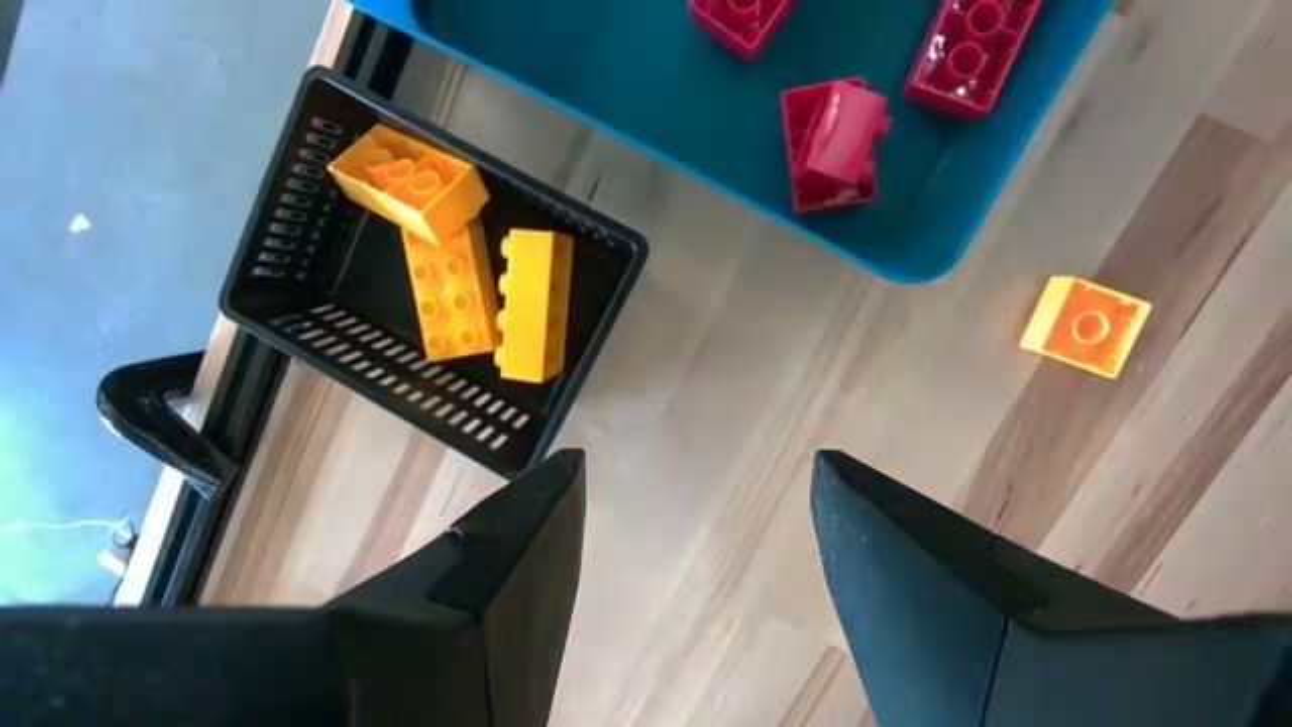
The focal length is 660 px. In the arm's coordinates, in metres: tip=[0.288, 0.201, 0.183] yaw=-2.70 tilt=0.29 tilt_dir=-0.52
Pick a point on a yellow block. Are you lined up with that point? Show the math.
Yellow block: pixel (396, 174)
Spot straight below the gripper: (747, 365)
Offset right in the picture ≈ -0.151 m
Offset up in the picture ≈ 0.085 m
Picture right, in the arm's axes = (cos(yaw), sin(yaw)) = (cos(-2.70), sin(-2.70)) = (-0.904, -0.427)
Picture up, in the arm's axes = (-sin(yaw), cos(yaw)) = (0.427, -0.904)
Move = offset right × picture right + offset up × picture up = -0.151 × (-0.904, -0.427) + 0.085 × (0.427, -0.904) = (0.173, -0.012) m
New position = tip + move = (0.288, 0.201) + (0.173, -0.012) = (0.461, 0.189) m
Distance to move = √(0.173² + (-0.012)²) = 0.173 m
Lined up (within 0.02 m)? 0.173 ≥ 0.02, so no
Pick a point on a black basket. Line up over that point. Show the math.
Black basket: pixel (315, 293)
Spot straight below the gripper: (747, 365)
Offset right in the picture ≈ -0.207 m
Offset up in the picture ≈ 0.033 m
Picture right, in the arm's axes = (cos(yaw), sin(yaw)) = (cos(-2.70), sin(-2.70)) = (-0.904, -0.427)
Picture up, in the arm's axes = (-sin(yaw), cos(yaw)) = (0.427, -0.904)
Move = offset right × picture right + offset up × picture up = -0.207 × (-0.904, -0.427) + 0.033 × (0.427, -0.904) = (0.201, 0.059) m
New position = tip + move = (0.288, 0.201) + (0.201, 0.059) = (0.489, 0.260) m
Distance to move = √(0.201² + 0.059²) = 0.209 m
Lined up before the move (within 0.02 m)? 0.209 ≥ 0.02, so no
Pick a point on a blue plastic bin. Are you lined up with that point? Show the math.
Blue plastic bin: pixel (616, 57)
Spot straight below the gripper: (747, 365)
Offset right in the picture ≈ -0.060 m
Offset up in the picture ≈ 0.138 m
Picture right, in the arm's axes = (cos(yaw), sin(yaw)) = (cos(-2.70), sin(-2.70)) = (-0.904, -0.427)
Picture up, in the arm's axes = (-sin(yaw), cos(yaw)) = (0.427, -0.904)
Move = offset right × picture right + offset up × picture up = -0.060 × (-0.904, -0.427) + 0.138 × (0.427, -0.904) = (0.113, -0.099) m
New position = tip + move = (0.288, 0.201) + (0.113, -0.099) = (0.401, 0.102) m
Distance to move = √(0.113² + (-0.099)²) = 0.150 m
Lined up (within 0.02 m)? 0.150 ≥ 0.02, so no
